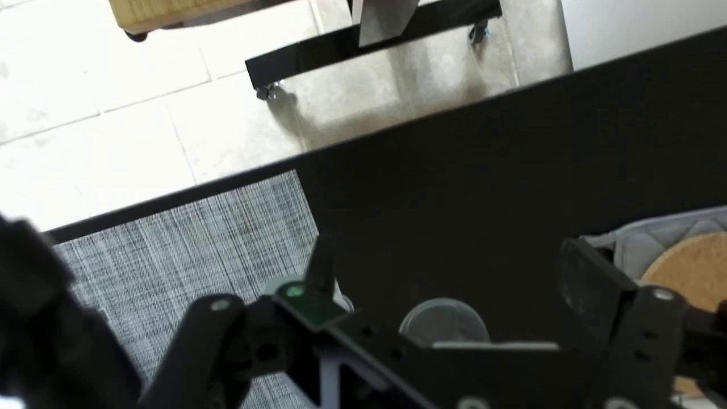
How far into the scene is point (618,88), counting from the camera?
=> Around 41.0 centimeters.
Not the pixel distance, the real one: how far is point (618,88) from the coaster @ (445,320)?
=> Approximately 28.7 centimeters.
what is distance of the coaster @ (445,320) to the camera
=> The camera is 42.9 centimeters from the coaster @ (445,320).
